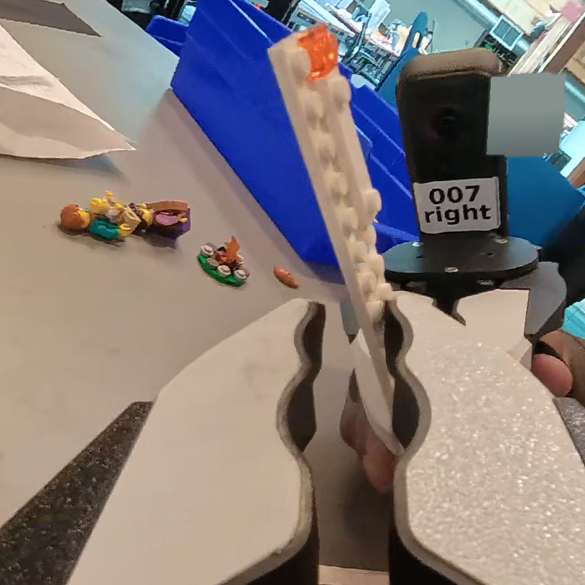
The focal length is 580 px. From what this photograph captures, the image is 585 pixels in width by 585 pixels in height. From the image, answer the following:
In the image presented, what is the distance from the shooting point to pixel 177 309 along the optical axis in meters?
0.305

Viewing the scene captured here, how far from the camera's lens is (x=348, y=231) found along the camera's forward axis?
118 mm

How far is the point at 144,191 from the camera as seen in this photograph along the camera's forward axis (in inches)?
15.47

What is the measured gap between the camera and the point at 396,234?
46.4cm

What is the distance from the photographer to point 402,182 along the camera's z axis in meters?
0.624

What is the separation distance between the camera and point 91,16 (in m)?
0.637
